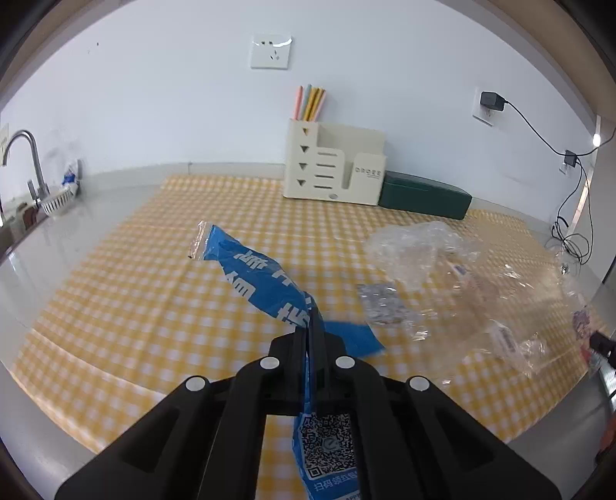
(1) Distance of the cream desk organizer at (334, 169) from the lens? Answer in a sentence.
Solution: The distance from the camera to the cream desk organizer at (334, 169) is 459 mm.
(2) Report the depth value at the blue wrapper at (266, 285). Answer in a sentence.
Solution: The blue wrapper at (266, 285) is at a depth of 125 mm.
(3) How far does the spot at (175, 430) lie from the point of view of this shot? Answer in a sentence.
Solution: The camera depth at the spot at (175, 430) is 45 mm.
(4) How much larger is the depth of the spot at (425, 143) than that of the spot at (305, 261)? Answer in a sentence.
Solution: How much farther the spot at (425, 143) is than the spot at (305, 261) from the camera: 194 mm.
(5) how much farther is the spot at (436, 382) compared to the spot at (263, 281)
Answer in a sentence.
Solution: The extra depth of the spot at (436, 382) over the spot at (263, 281) is 55 mm.
